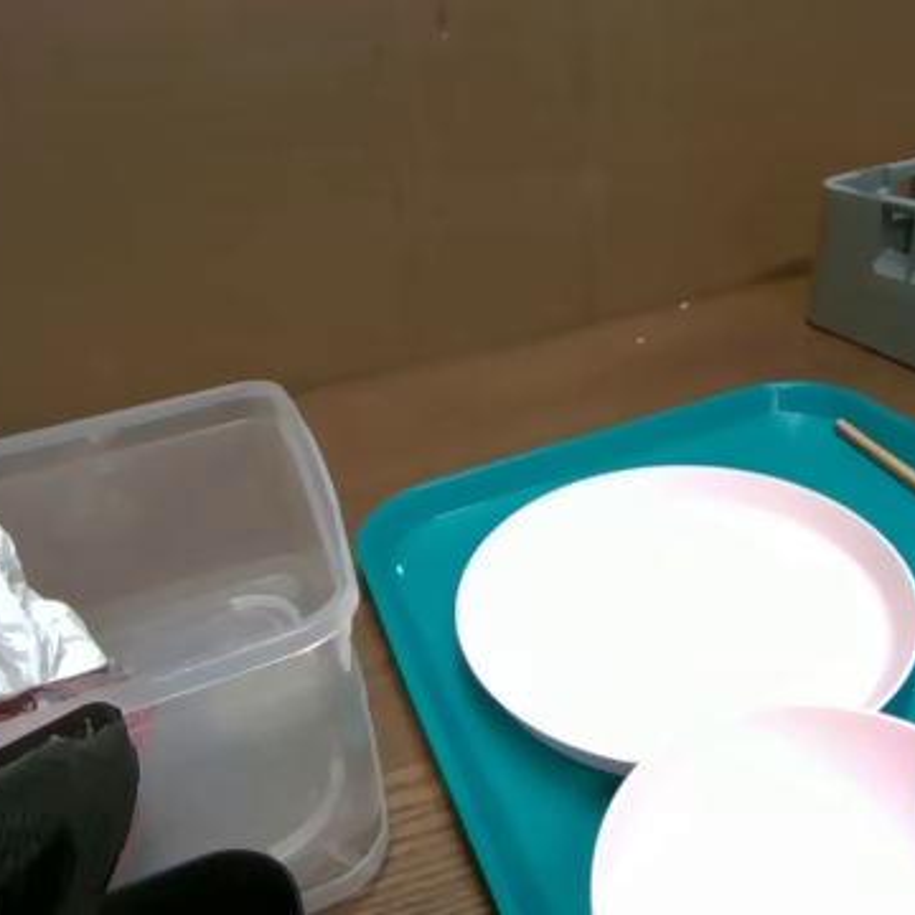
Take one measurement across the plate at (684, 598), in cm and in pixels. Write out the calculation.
Real size ≈ 18.5 cm
Edges: (469, 661), (895, 550)
Size in the image = √((895 − 469)² + (661 − 550)²) = 440 px
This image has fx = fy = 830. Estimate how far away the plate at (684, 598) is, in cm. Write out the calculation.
Distance from the camera = focal length × real size ÷ size in the image = 830 × 18.5 ÷ 440 = 34.9 cm
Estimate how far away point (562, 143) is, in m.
0.596
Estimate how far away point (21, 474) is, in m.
0.335
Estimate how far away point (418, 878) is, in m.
0.265
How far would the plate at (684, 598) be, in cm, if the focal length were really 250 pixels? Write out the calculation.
Distance from the camera = focal length × real size ÷ size in the image = 250 × 18.5 ÷ 440 = 10.5 cm
